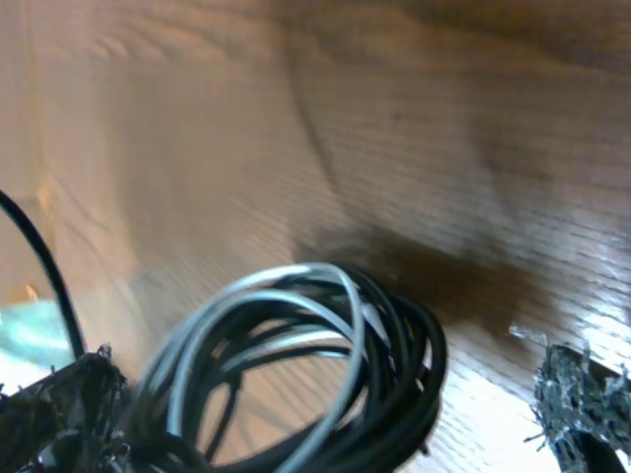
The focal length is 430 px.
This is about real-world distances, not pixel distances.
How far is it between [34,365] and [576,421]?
104.7cm

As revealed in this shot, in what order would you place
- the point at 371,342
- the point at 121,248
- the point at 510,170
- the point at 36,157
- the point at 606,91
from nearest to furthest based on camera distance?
the point at 606,91, the point at 510,170, the point at 371,342, the point at 121,248, the point at 36,157

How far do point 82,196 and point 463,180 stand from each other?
551mm

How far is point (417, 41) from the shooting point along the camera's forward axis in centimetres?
13.8

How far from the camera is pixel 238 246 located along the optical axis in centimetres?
25.1

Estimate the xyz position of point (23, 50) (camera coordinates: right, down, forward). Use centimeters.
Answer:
(-47.1, -30.0, 68.1)

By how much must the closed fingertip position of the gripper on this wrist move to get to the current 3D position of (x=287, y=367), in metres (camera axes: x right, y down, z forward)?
(-0.015, 0.036, 0.134)

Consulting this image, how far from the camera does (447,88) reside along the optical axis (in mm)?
133

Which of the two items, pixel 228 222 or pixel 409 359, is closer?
pixel 409 359

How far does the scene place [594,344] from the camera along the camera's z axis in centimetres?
11.1

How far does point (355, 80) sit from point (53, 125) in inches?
25.62

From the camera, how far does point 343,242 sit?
180 millimetres

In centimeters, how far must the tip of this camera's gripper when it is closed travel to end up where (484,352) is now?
6.8

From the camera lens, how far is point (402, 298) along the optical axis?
6.04 inches

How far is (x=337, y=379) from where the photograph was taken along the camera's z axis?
19.6 centimetres

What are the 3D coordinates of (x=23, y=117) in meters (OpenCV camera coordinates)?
(-0.492, -0.200, 0.712)

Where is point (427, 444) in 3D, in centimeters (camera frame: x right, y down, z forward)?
(4.2, 7.8, 16.0)

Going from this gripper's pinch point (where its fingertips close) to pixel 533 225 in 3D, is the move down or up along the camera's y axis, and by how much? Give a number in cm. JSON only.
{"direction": "up", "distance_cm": 3.8}

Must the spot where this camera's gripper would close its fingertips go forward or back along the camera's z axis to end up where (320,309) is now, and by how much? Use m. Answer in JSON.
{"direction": "forward", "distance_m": 0.063}

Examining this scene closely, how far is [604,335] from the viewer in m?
0.109

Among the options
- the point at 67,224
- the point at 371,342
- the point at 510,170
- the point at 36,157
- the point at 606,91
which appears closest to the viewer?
the point at 606,91

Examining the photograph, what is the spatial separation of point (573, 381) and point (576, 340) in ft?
0.119

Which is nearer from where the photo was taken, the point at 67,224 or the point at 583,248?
the point at 583,248

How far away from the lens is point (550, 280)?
117 millimetres

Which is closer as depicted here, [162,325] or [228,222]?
[228,222]

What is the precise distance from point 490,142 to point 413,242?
43 mm
